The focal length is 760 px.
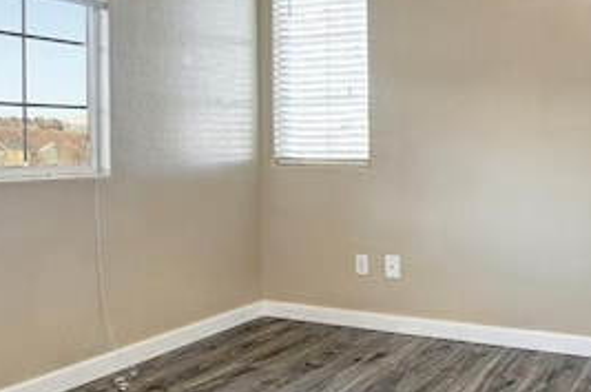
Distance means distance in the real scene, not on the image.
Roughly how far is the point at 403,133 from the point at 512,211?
0.72 metres

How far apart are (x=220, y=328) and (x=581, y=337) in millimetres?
1896

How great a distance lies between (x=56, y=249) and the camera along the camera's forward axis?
328 centimetres

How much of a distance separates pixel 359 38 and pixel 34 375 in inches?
96.3

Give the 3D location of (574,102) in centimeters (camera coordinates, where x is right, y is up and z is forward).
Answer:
(139, 47, 376)

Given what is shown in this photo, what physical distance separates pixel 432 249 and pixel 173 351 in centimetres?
147

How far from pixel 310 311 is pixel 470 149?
4.43 feet

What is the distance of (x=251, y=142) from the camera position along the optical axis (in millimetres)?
4576

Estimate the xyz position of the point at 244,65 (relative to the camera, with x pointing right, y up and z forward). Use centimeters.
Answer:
(-30, 78, 448)

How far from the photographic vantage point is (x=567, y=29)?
374 cm

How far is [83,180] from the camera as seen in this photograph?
3390 mm

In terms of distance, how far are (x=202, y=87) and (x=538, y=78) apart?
5.82 ft

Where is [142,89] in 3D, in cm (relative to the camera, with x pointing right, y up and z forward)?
(-74, 52, 369)

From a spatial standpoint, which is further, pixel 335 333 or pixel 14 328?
pixel 335 333

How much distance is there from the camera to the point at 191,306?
13.5ft

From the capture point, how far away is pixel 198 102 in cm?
409

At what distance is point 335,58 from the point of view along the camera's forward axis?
4421 millimetres

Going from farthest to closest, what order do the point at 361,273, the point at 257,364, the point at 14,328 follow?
the point at 361,273 → the point at 257,364 → the point at 14,328

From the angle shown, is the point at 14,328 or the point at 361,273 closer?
the point at 14,328

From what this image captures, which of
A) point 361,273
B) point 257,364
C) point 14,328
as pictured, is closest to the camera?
point 14,328

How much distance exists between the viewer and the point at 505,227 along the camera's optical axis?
3991 mm

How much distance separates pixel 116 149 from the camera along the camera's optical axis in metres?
3.56

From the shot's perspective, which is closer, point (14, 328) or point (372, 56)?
point (14, 328)
